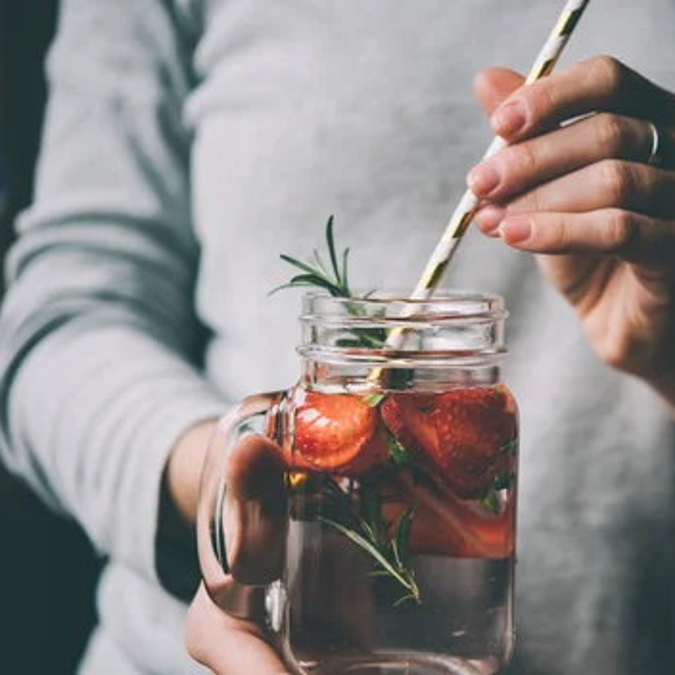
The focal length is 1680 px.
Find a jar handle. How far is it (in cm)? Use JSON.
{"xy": [240, 520], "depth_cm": 53.4}
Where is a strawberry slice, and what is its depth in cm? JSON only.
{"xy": [455, 434], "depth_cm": 51.9}
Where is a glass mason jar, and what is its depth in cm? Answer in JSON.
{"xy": [374, 499], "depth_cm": 52.0}
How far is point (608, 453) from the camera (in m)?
0.68
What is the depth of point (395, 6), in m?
0.67
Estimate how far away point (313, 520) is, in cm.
53.4
